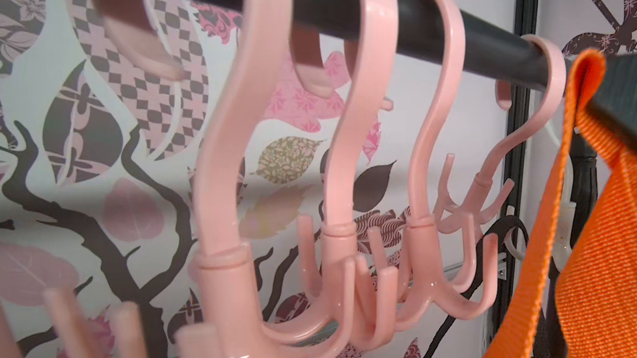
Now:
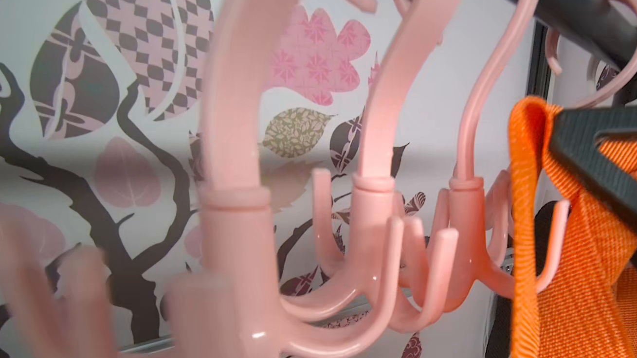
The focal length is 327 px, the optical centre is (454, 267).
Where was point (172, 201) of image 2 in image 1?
[175, 232]
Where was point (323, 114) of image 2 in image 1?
[312, 140]
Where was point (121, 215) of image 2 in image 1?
[128, 249]
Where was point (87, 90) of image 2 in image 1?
[93, 138]
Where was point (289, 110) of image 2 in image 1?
[279, 140]
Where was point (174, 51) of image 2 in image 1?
[171, 96]
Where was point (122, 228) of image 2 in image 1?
[130, 261]
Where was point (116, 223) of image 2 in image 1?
[124, 256]
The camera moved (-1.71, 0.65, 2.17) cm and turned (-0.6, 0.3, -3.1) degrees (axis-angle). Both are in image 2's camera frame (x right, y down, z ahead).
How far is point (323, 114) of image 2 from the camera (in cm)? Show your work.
Match in image 1: (312, 140)
Lens distortion: small, but non-square pixels can throw off triangulation
Estimated depth ≈ 38.2 cm
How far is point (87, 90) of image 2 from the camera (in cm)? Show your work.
Match in image 1: (93, 138)
Lens distortion: small, but non-square pixels can throw off triangulation
Estimated depth ≈ 25.1 cm
